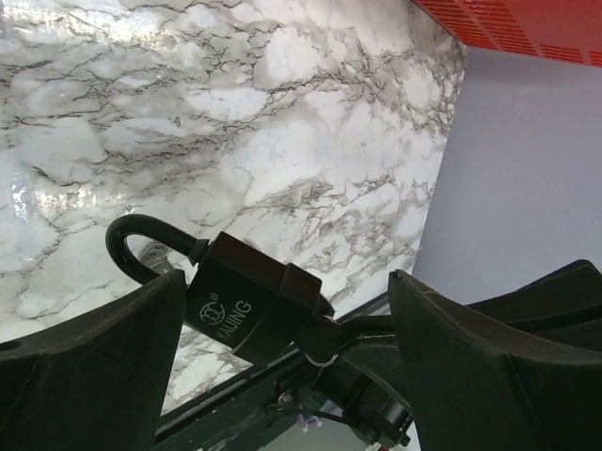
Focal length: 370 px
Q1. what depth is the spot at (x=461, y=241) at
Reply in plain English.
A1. In camera coordinates, the spot at (x=461, y=241) has a depth of 67.0 cm.

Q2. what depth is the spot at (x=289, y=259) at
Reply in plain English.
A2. In camera coordinates, the spot at (x=289, y=259) has a depth of 41.3 cm.

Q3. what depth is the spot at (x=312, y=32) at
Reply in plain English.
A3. In camera coordinates, the spot at (x=312, y=32) has a depth of 32.5 cm.

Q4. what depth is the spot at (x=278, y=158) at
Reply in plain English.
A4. In camera coordinates, the spot at (x=278, y=158) has a depth of 34.8 cm.

